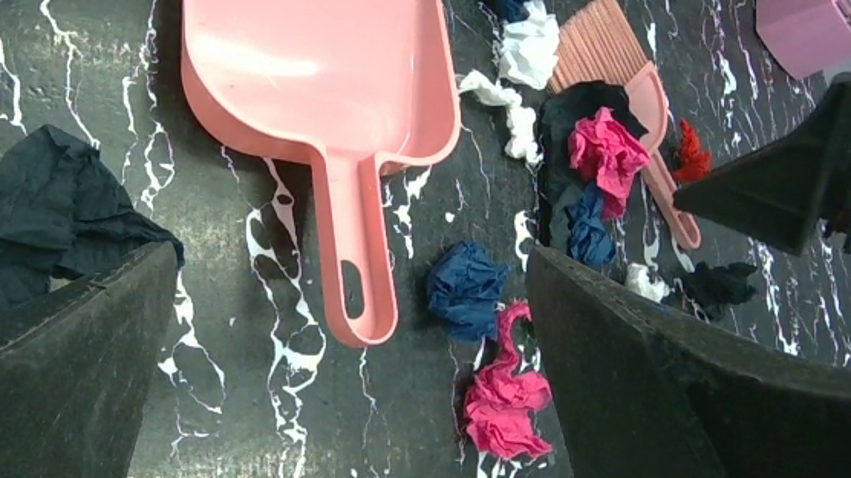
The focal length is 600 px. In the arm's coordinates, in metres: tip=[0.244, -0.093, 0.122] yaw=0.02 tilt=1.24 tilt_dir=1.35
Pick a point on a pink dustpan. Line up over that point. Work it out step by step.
Pink dustpan: pixel (316, 51)
Spot straight below the gripper: (194, 297)
Gap right in the image: about 0.048 m
Gap up in the image: about 0.120 m
Image right, in the arm's axes = (cos(yaw), sin(yaw)) = (cos(0.02), sin(0.02)) = (1.000, 0.020)
Image up, in the arm's axes = (-sin(yaw), cos(yaw)) = (-0.020, 1.000)
Move = gap right * image right + gap up * image up = 0.048 * (1.000, 0.020) + 0.120 * (-0.020, 1.000) = (0.046, 0.121) m
New position = tip + move = (0.244, -0.093) + (0.046, 0.121) = (0.290, 0.028) m
Length of the move = sqrt(0.046^2 + 0.121^2) = 0.129 m
Already lined up (within 0.02 m)? 0.129 >= 0.02, so no
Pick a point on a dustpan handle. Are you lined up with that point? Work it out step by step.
Dustpan handle: pixel (346, 184)
Spot straight below the gripper: (194, 297)
Gap right in the image: about 0.048 m
Gap up in the image: about 0.046 m
Image right, in the arm's axes = (cos(yaw), sin(yaw)) = (cos(0.02), sin(0.02)) = (1.000, 0.020)
Image up, in the arm's axes = (-sin(yaw), cos(yaw)) = (-0.020, 1.000)
Move = gap right * image right + gap up * image up = 0.048 * (1.000, 0.020) + 0.046 * (-0.020, 1.000) = (0.047, 0.047) m
New position = tip + move = (0.244, -0.093) + (0.047, 0.047) = (0.291, -0.046) m
Length of the move = sqrt(0.047^2 + 0.047^2) = 0.066 m
Lined up (within 0.02 m)? 0.066 >= 0.02, so no
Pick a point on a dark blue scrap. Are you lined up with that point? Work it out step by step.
Dark blue scrap: pixel (466, 284)
Spot straight below the gripper: (194, 297)
Gap right in the image: about 0.125 m
Gap up in the image: about 0.012 m
Image right, in the arm's axes = (cos(yaw), sin(yaw)) = (cos(0.02), sin(0.02)) = (1.000, 0.020)
Image up, in the arm's axes = (-sin(yaw), cos(yaw)) = (-0.020, 1.000)
Move = gap right * image right + gap up * image up = 0.125 * (1.000, 0.020) + 0.012 * (-0.020, 1.000) = (0.125, 0.015) m
New position = tip + move = (0.244, -0.093) + (0.125, 0.015) = (0.369, -0.078) m
Length of the move = sqrt(0.125^2 + 0.015^2) = 0.126 m
Lined up (within 0.02 m)? 0.126 >= 0.02, so no
